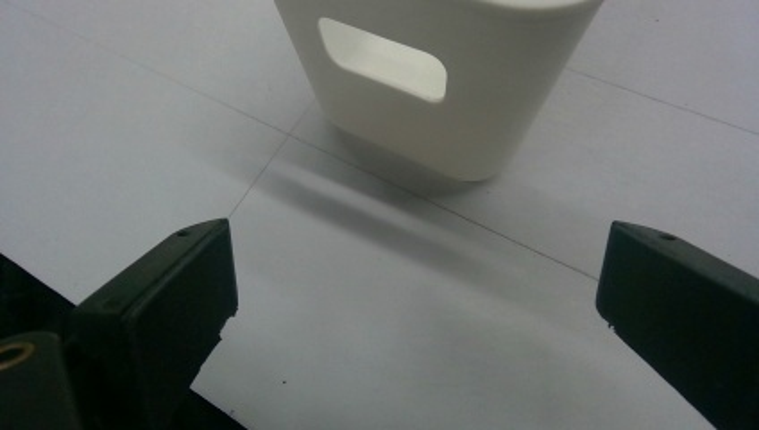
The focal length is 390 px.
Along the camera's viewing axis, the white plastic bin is 0.108 m out.
